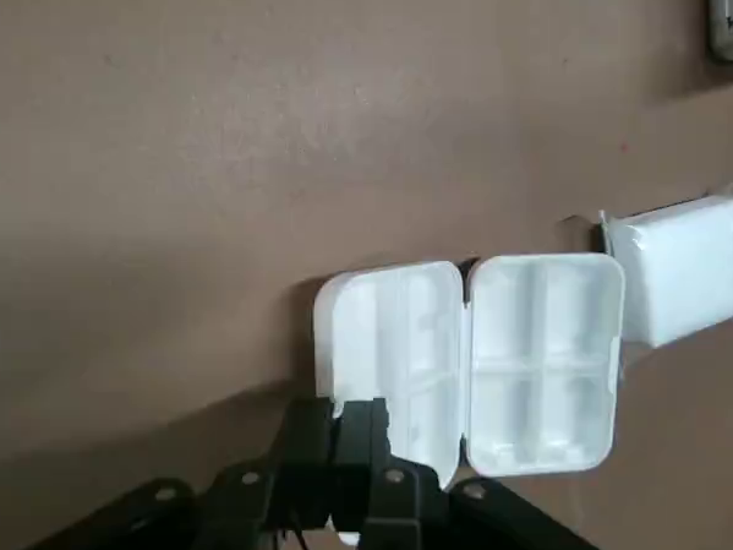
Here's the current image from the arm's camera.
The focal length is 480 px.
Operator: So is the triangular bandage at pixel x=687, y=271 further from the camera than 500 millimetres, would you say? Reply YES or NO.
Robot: NO
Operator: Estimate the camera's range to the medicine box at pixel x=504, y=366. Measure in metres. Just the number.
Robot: 0.226
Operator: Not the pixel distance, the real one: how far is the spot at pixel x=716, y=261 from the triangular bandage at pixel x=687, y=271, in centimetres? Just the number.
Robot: 2.5
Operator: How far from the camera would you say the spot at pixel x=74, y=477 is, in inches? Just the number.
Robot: 6.8
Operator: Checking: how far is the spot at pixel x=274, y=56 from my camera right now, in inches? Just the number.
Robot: 7.2
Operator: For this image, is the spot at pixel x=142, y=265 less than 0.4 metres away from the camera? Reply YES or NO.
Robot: YES
